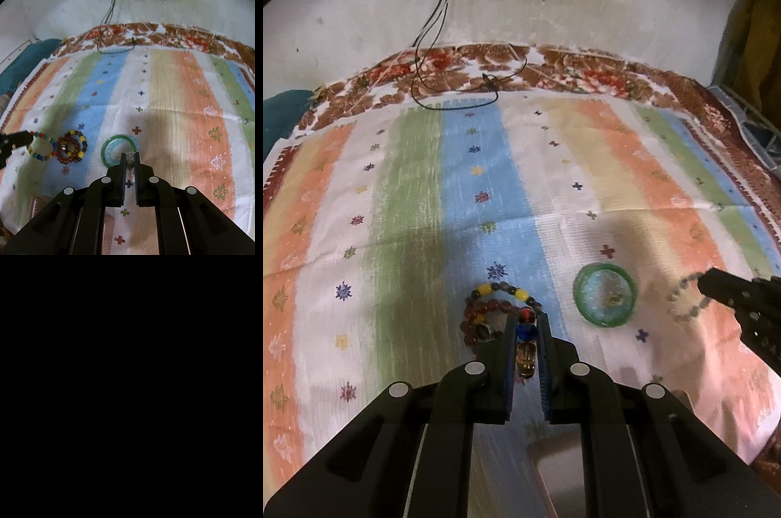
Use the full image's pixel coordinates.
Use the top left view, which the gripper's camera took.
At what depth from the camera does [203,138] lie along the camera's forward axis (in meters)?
0.228

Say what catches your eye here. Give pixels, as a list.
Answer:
- multicoloured bead bracelet (41, 145)

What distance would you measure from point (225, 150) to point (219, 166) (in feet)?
0.145

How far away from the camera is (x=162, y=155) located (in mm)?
224

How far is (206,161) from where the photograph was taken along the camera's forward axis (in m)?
0.202

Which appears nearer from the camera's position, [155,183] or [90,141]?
[155,183]

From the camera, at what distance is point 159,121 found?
264mm

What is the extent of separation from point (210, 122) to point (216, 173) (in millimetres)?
125

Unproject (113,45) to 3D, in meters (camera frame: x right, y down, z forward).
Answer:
(-0.082, -0.447, 0.547)

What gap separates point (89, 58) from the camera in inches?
19.25

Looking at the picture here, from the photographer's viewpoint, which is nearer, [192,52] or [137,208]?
[137,208]

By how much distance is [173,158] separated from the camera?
0.716 ft

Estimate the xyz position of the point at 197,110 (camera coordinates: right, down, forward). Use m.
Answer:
(0.176, -0.043, 0.267)

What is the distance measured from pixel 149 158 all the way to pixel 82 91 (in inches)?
11.49

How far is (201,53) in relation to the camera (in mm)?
434

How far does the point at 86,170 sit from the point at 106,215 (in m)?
0.099

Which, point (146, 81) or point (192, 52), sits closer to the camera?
point (146, 81)

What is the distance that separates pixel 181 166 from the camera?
0.206m
